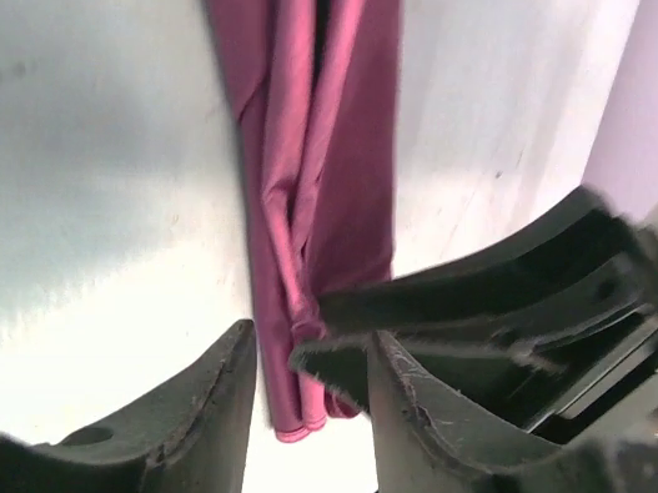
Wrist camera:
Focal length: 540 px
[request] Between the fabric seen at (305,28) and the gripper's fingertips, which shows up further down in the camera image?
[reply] the gripper's fingertips
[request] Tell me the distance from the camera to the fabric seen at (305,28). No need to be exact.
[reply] ~151 mm
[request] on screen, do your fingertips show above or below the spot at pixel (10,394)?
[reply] above
